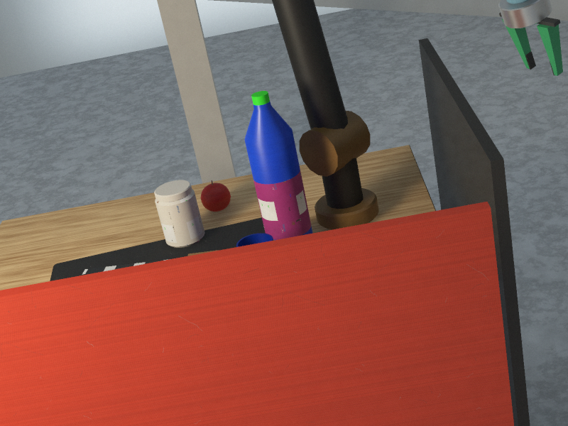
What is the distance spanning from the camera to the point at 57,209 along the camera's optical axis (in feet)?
13.241

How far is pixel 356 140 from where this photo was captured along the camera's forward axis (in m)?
1.786

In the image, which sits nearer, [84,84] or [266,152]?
[266,152]

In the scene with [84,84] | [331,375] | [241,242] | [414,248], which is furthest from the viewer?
[84,84]

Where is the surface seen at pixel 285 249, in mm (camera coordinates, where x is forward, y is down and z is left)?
(1249, 48, -1)

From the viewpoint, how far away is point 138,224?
2.036m

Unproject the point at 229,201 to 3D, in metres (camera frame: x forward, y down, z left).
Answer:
(2.014, -0.023, 0.116)

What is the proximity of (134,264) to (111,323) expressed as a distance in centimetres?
55.5

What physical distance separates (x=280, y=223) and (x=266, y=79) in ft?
11.411

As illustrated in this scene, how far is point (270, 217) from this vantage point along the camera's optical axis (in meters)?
1.737

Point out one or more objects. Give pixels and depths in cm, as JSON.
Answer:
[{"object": "jar", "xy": [179, 214], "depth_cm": 185.5}]

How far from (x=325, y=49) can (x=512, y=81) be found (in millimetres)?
2840

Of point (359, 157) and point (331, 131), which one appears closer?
point (331, 131)

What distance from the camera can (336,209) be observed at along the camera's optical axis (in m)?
1.837

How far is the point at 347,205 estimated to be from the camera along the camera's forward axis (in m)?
1.829

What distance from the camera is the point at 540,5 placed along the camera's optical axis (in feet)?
4.444

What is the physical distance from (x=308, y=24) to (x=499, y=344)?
69.7cm

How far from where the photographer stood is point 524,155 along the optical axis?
3.621 meters
